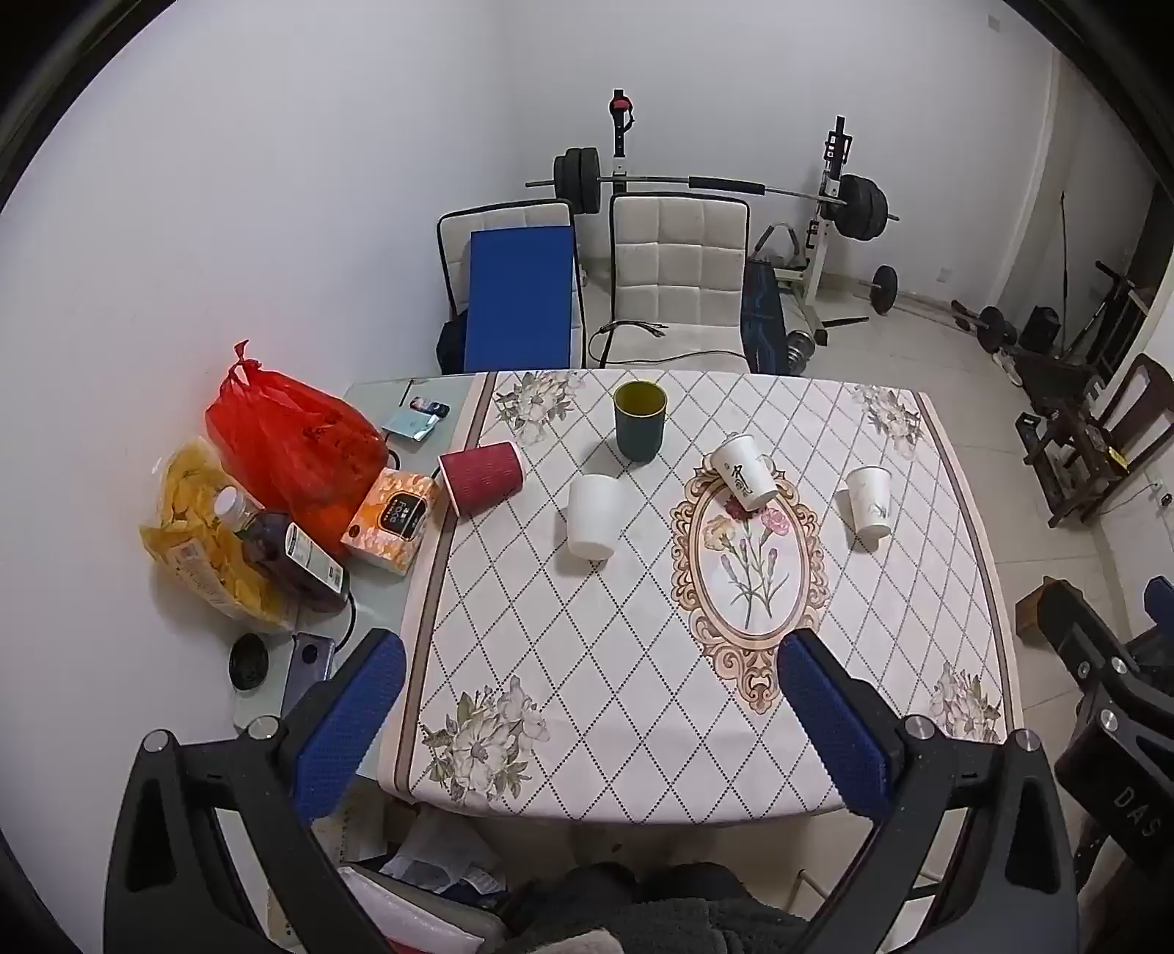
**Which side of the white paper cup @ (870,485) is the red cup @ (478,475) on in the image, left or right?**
left

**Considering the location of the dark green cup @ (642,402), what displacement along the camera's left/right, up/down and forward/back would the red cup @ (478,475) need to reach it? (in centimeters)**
22.5 right, 10.5 up and 3.6 forward

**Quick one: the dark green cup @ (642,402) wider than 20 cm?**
no

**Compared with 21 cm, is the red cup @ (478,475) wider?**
no

